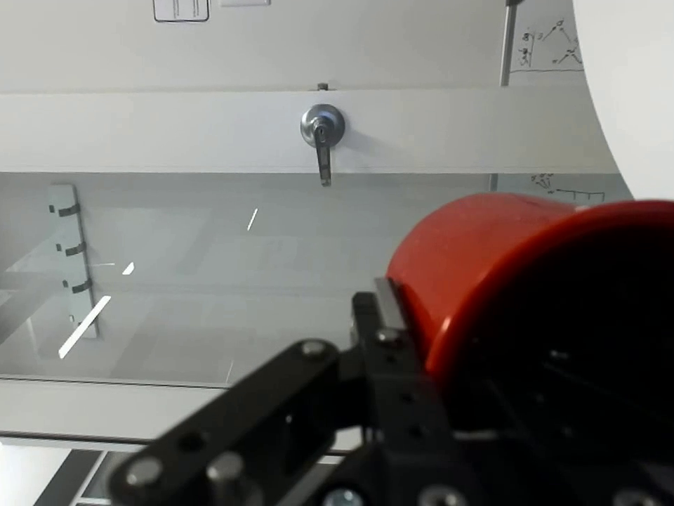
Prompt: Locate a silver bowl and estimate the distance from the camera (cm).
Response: Can't see any silver bowl.

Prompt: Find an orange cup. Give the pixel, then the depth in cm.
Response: (471, 254), 13 cm

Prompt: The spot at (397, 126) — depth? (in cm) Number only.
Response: 117

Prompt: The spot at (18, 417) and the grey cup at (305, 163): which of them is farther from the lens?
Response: Can't see any grey cup.

